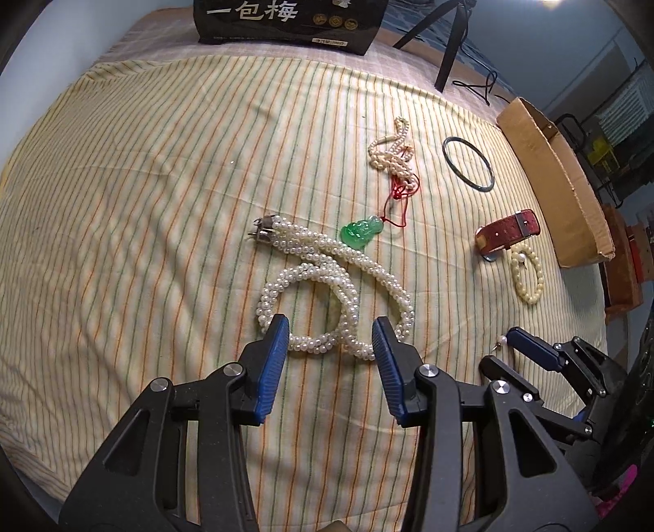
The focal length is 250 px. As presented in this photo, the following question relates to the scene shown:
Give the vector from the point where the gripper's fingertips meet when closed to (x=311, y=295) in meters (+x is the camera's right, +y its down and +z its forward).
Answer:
(-0.009, -0.014, 0.009)

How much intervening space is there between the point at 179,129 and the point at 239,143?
0.181 feet

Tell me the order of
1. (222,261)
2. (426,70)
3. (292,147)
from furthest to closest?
(426,70) → (292,147) → (222,261)

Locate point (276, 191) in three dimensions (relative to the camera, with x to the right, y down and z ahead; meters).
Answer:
(-0.033, -0.043, 0.155)

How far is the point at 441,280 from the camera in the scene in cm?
16.3

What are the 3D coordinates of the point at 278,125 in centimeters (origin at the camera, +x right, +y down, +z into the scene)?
(-3.8, -10.4, 17.4)

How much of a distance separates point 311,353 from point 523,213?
17.3 centimetres

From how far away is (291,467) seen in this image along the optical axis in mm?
104

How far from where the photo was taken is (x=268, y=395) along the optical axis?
0.231 feet

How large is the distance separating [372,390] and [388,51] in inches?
17.26

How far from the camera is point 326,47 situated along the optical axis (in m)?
0.247

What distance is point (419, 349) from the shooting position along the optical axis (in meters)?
0.144

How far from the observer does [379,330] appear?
0.108 meters

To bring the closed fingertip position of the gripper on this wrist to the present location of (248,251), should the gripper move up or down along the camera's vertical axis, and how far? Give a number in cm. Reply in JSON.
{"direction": "up", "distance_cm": 3.9}

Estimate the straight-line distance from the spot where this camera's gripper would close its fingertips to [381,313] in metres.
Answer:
0.036

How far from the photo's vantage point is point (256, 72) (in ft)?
0.632

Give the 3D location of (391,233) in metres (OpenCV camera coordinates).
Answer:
(0.043, -0.017, 0.165)

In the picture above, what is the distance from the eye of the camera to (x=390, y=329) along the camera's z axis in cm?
10.7

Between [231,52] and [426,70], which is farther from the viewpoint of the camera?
[426,70]

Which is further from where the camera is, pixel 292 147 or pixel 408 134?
pixel 408 134

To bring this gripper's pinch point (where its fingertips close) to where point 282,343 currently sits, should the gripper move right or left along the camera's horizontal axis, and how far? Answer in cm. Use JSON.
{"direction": "left", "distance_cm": 1.8}

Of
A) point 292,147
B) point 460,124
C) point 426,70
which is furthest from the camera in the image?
point 426,70

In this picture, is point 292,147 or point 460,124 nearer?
point 292,147

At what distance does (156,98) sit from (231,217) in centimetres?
15.9

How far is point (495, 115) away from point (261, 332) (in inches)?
18.37

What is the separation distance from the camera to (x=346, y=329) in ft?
0.436

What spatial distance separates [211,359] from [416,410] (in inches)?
4.03
